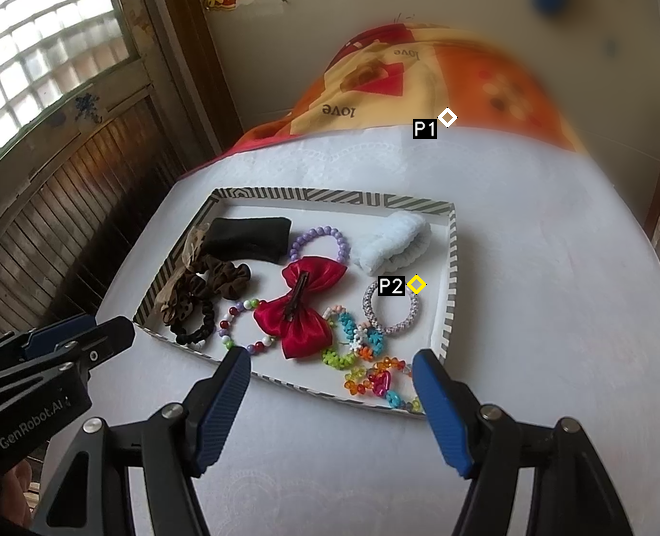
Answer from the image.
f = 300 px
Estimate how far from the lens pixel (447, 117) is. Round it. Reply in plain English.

Maybe 38 cm.

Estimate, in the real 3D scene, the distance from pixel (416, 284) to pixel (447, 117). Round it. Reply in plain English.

Around 28 cm, point to point.

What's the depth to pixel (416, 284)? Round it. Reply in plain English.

Depth: 30 cm.

